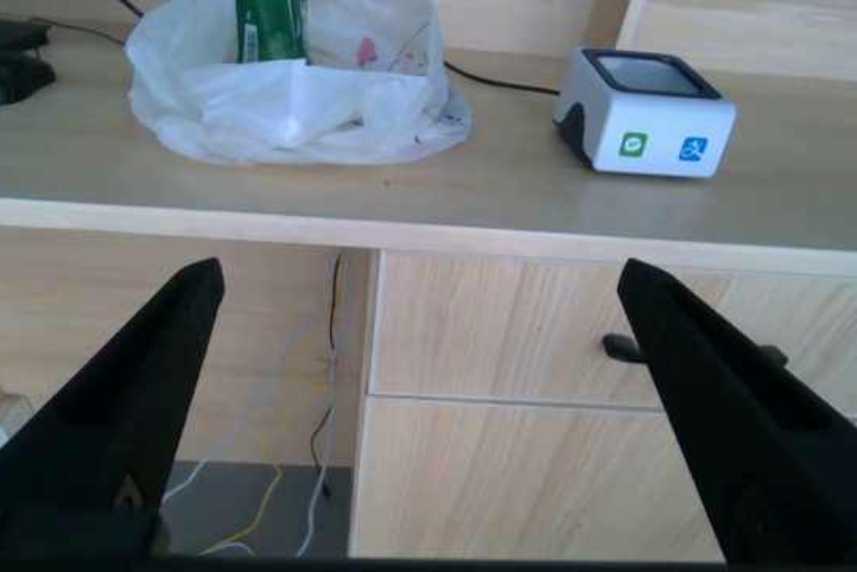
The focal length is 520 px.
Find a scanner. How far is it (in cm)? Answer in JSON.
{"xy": [646, 113], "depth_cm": 35.1}
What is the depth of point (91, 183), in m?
0.312
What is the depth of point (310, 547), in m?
1.061
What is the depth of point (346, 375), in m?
0.997
